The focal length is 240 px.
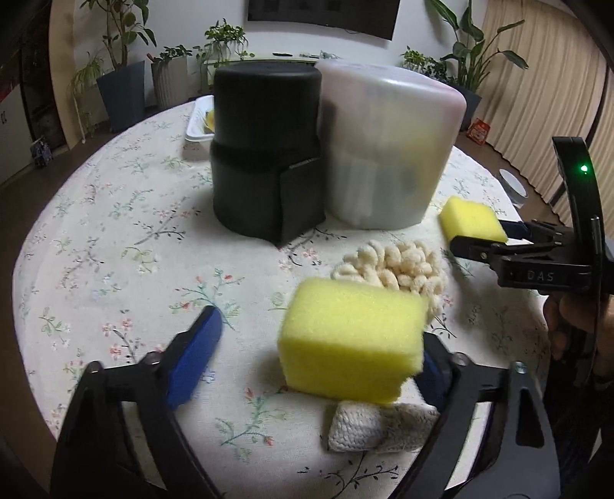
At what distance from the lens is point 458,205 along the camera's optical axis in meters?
0.190

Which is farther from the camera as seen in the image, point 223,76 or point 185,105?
point 185,105

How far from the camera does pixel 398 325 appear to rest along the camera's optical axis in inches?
2.68

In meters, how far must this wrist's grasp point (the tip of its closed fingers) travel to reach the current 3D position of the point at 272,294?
0.024

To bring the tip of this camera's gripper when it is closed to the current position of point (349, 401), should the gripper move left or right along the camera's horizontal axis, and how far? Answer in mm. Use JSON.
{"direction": "right", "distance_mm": 21}

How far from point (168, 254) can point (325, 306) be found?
0.134m

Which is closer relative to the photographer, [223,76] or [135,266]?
[223,76]

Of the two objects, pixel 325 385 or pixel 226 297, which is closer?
pixel 325 385

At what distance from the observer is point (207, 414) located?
0.092 metres

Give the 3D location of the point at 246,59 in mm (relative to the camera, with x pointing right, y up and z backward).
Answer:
(-418, 1336, -1272)

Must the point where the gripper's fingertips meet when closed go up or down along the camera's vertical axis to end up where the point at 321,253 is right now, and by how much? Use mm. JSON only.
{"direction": "up", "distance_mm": 29}

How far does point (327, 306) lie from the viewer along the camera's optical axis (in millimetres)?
71

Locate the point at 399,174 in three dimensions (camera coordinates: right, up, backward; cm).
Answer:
(6.6, 5.0, -15.2)

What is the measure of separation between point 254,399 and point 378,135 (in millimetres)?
165

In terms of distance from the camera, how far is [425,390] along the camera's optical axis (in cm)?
7.0

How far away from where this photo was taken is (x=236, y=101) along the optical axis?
107mm

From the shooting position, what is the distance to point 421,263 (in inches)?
4.84

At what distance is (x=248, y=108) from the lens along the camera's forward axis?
10.9 cm

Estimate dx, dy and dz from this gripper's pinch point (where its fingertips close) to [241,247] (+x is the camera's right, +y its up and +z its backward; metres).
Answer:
(-0.045, 0.034, -0.034)

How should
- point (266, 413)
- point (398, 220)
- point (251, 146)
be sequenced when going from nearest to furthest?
point (266, 413), point (251, 146), point (398, 220)

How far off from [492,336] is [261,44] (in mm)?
2215

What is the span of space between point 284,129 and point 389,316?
109 mm

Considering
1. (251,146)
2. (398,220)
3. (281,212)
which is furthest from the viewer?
(398,220)

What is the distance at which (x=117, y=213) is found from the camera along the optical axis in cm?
17.0

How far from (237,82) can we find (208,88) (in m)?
1.871

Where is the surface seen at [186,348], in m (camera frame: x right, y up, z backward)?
(-0.046, -0.040, -0.077)
